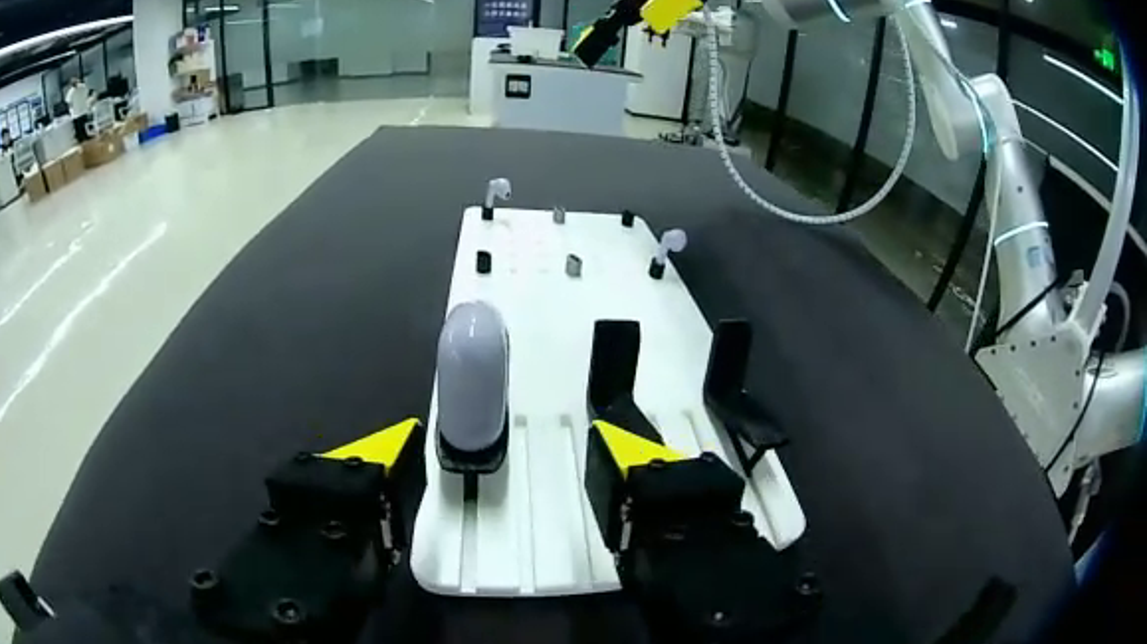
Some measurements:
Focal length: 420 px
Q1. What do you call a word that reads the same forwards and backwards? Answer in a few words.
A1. A palindrome

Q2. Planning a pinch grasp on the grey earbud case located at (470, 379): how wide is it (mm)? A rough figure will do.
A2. 22 millimetres

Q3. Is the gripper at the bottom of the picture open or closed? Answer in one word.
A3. Open

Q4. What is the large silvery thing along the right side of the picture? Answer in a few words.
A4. A robot arm

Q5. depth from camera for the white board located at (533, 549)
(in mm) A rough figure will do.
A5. 120 millimetres

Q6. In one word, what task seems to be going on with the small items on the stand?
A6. Sorting

